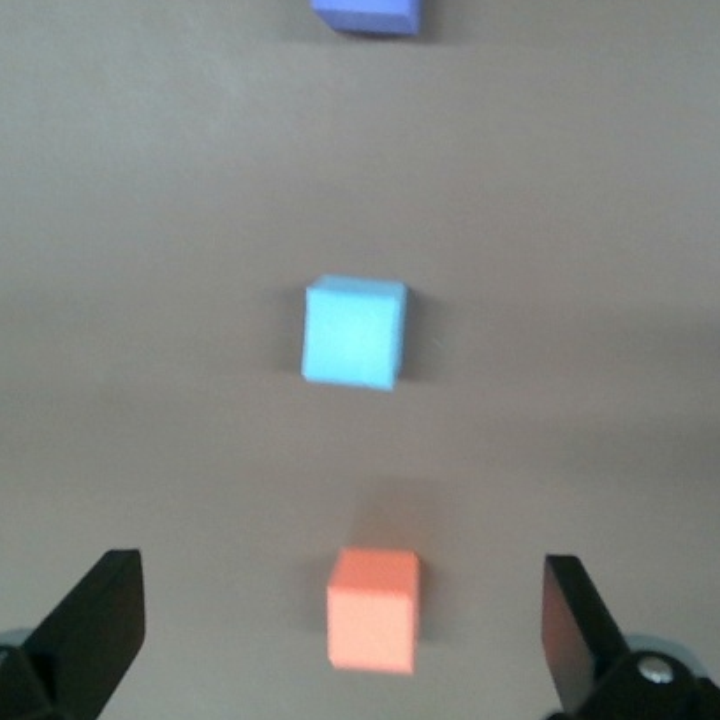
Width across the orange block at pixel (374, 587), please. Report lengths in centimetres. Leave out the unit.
6.7
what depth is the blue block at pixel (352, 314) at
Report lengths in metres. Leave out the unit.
0.442
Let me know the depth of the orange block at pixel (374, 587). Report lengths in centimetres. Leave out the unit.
49.9
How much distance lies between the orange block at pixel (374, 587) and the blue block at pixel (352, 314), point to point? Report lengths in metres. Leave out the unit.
0.208
